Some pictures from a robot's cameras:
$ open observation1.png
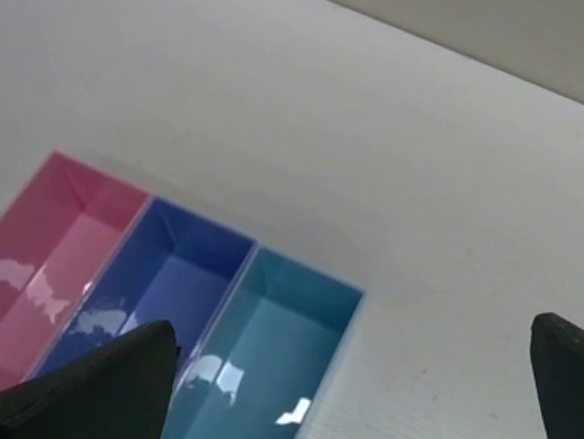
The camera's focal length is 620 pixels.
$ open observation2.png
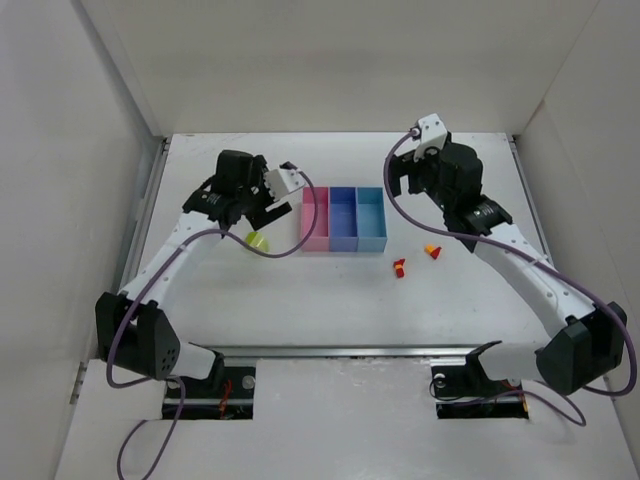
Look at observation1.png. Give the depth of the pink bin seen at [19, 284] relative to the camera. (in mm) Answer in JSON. {"value_mm": 439}
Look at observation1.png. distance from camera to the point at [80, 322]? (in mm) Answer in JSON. {"value_mm": 376}
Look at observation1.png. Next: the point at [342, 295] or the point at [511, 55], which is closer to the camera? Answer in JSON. {"value": "point at [342, 295]"}
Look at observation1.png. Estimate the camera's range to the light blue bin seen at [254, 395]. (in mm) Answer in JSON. {"value_mm": 409}
